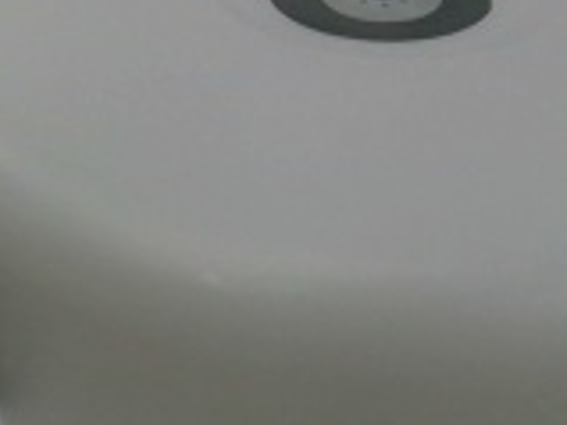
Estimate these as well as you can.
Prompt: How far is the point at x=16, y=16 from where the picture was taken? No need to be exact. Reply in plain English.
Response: 63 millimeters, roughly.

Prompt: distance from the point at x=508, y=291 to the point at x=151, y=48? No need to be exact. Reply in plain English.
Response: Roughly 33 millimeters.

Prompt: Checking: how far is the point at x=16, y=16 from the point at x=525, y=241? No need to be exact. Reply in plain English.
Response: It comes to 44 millimeters.

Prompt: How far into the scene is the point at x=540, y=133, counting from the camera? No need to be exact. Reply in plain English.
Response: Around 54 millimeters.

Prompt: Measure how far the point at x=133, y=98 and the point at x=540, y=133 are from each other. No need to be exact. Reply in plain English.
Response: 29 millimeters

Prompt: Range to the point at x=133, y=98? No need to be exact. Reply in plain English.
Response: Its depth is about 56 millimeters.

